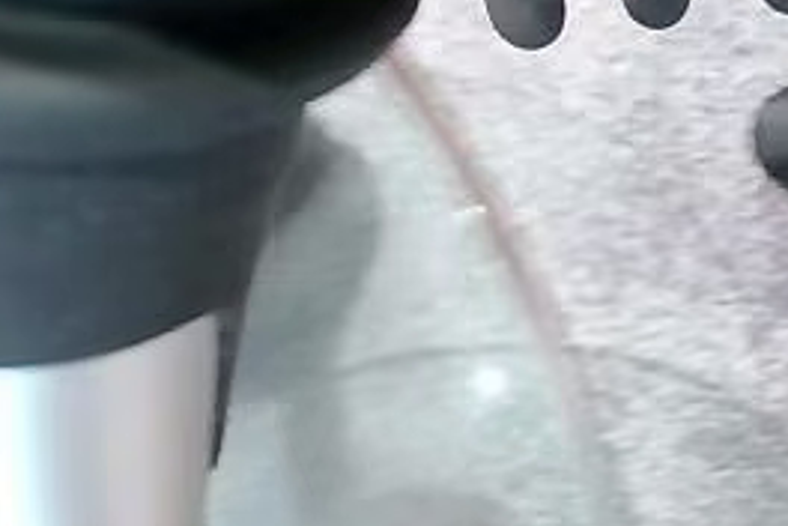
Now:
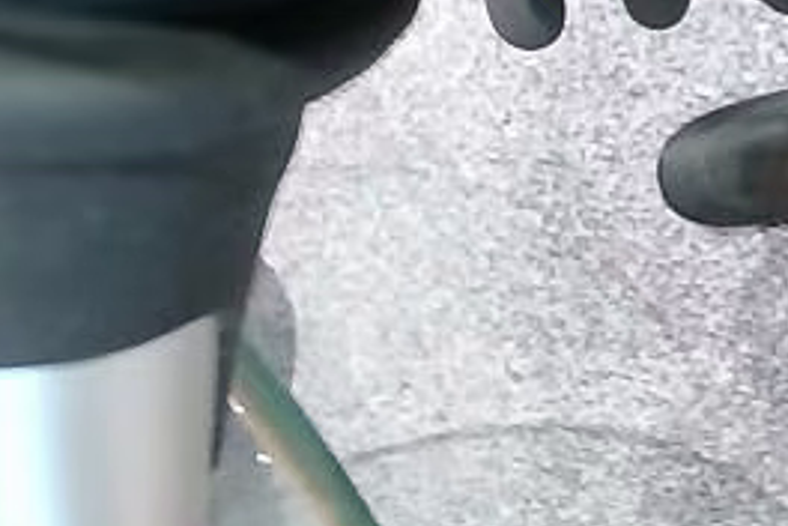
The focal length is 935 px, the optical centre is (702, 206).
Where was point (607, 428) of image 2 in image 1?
[661, 363]
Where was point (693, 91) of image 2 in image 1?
out of view
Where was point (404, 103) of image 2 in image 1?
hidden
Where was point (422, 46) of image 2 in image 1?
out of view
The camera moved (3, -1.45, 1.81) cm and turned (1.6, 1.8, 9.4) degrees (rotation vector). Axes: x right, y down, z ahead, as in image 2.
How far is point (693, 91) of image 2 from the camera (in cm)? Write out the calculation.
In image 1: out of view, so can't triangulate
Estimated depth ≈ 54.7 cm
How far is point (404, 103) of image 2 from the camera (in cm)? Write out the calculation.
In image 1: hidden, so can't triangulate
Estimated depth ≈ 55.9 cm
